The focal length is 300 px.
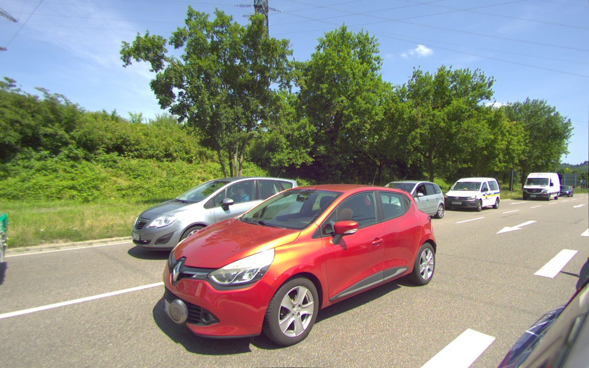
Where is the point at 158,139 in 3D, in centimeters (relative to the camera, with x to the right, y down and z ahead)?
(-961, -283, 2213)

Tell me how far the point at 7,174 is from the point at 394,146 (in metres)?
28.0

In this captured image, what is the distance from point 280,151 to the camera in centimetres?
2462

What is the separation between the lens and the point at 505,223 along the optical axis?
36.4 ft

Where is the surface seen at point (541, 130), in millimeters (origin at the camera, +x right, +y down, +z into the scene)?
(35636, -6887, 43235)

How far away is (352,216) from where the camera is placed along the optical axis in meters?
4.11

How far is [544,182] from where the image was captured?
29.0m

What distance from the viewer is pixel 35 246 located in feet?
22.0

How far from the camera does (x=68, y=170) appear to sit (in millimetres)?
15917

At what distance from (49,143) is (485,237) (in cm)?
2032

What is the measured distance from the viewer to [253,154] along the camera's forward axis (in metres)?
27.2

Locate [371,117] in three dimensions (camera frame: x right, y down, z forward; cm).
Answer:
(698, -519, 2615)

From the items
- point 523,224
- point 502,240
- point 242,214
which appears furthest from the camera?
point 523,224

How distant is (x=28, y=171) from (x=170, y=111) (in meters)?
9.31

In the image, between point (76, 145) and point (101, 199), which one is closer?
point (101, 199)

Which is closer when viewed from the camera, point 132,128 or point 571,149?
point 132,128

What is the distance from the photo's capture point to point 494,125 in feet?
101

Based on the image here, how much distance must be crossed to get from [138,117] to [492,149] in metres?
33.3

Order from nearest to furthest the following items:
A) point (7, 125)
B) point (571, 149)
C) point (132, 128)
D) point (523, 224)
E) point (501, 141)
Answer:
1. point (523, 224)
2. point (7, 125)
3. point (132, 128)
4. point (501, 141)
5. point (571, 149)

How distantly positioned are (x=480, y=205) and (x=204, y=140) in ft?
46.6

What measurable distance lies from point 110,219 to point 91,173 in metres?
8.82

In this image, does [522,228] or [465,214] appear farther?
[465,214]

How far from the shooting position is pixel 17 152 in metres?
15.1
